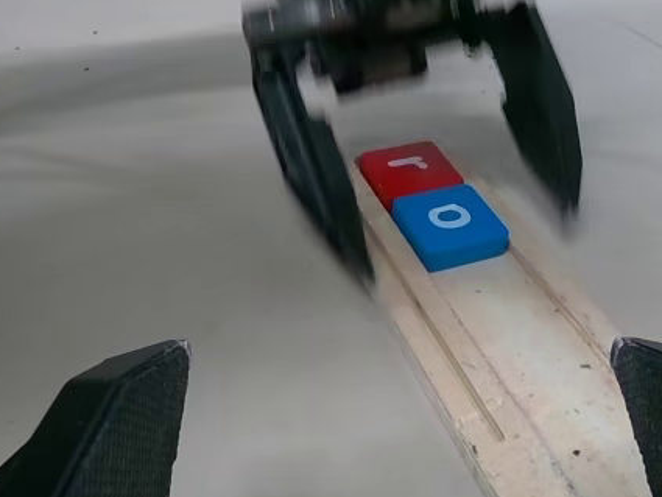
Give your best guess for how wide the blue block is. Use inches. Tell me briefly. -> That'd be about 1.2 inches.
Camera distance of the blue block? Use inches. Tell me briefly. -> Its depth is about 8.0 inches.
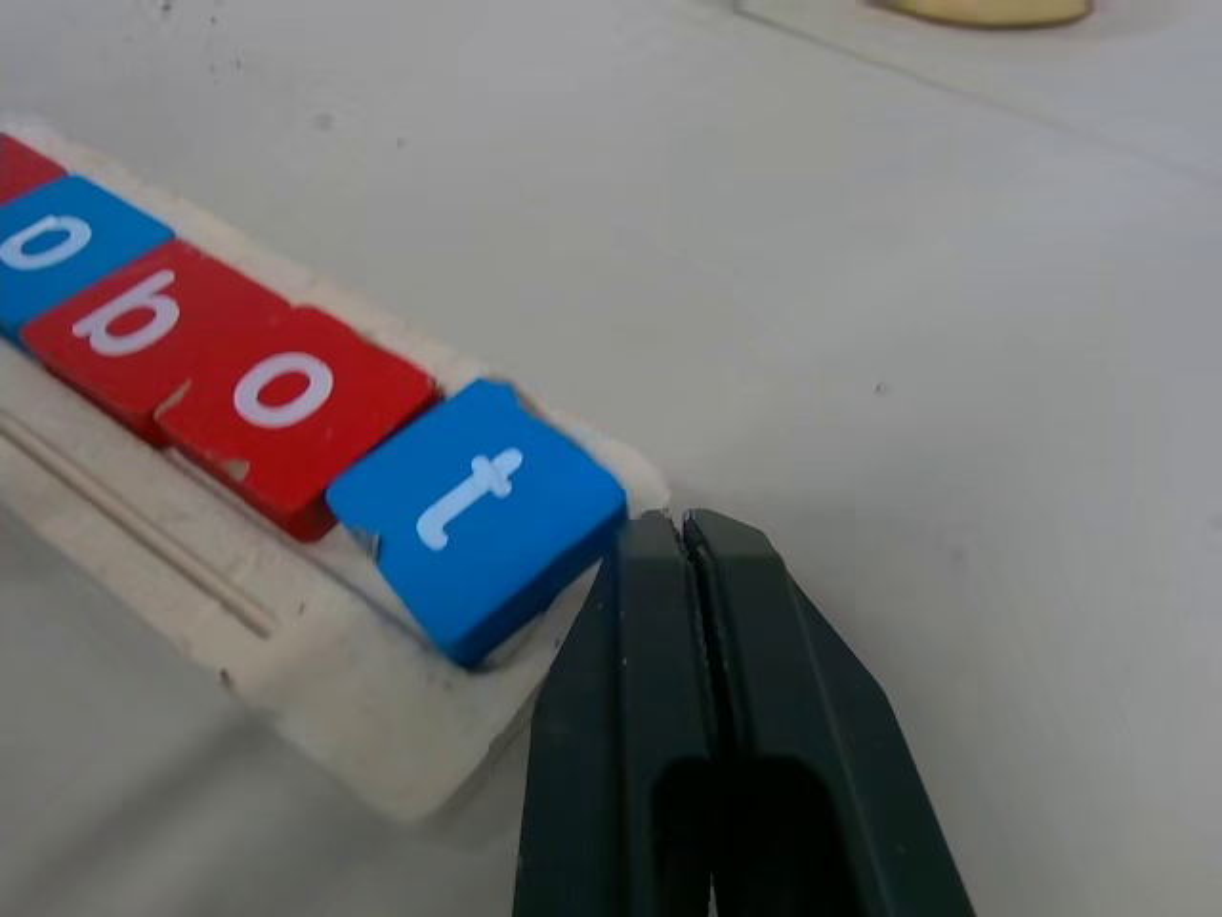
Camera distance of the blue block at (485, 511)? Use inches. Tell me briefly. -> Its depth is about 3.9 inches.
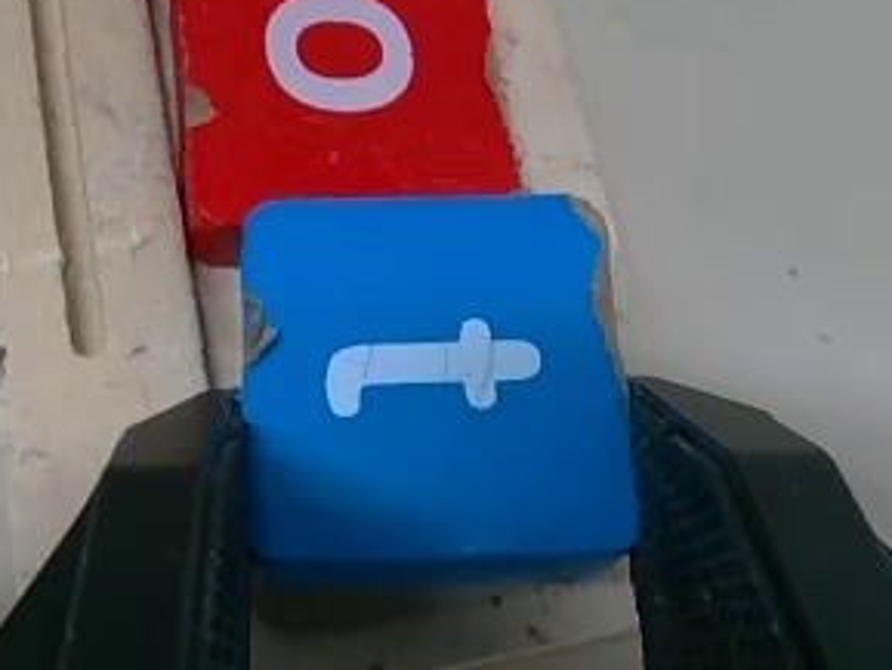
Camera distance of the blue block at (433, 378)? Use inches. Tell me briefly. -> Its depth is about 3.6 inches.
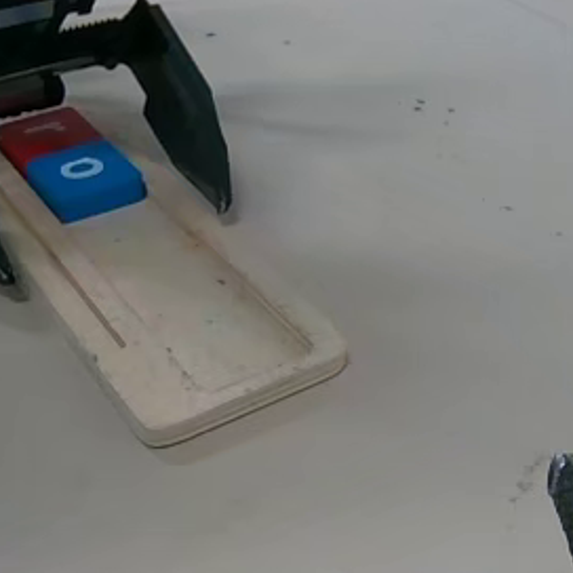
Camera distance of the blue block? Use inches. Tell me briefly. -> Its depth is about 10.2 inches.
